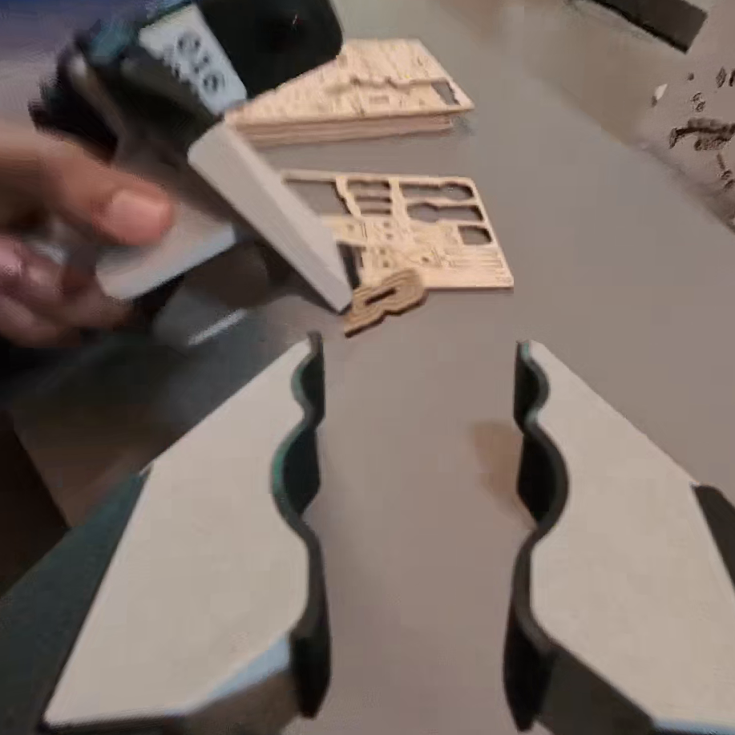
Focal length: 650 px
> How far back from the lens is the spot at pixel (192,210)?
About 19.2 centimeters.
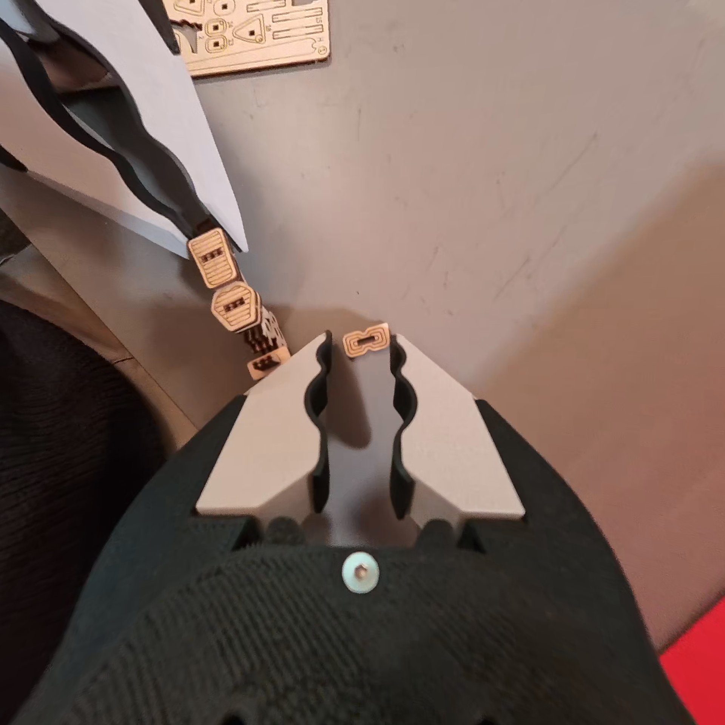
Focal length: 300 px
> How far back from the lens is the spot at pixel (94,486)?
About 18.0 centimeters.
